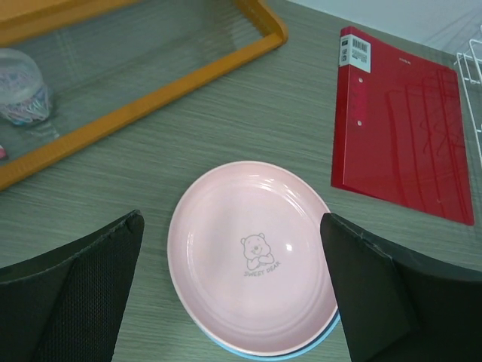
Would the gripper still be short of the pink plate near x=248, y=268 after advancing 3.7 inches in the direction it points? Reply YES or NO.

NO.

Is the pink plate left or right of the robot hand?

Right.

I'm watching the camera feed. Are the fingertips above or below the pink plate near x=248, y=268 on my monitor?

Above.

